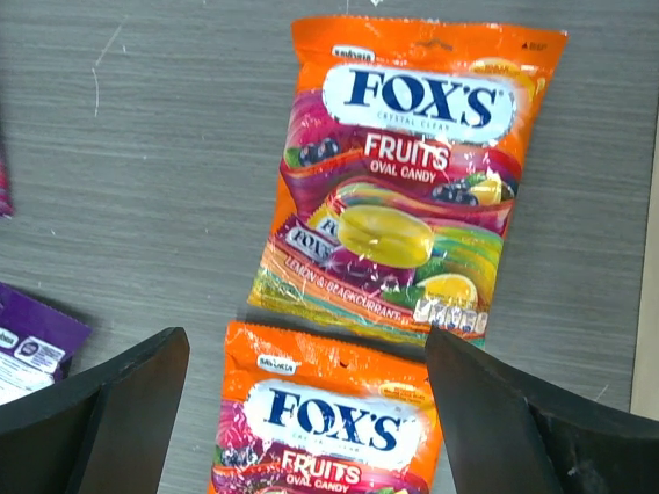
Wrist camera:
left or right from the fingertips to the orange packet at (x=330, y=431) ... right
the purple packet at (x=9, y=342) horizontal side vs hand ... left
the orange packet at (x=330, y=431) forward distance from tips along the tool axis (inches) ... 0.7
fingertips to the purple packet at (x=9, y=342) along approach axis (inches) ... 2.7
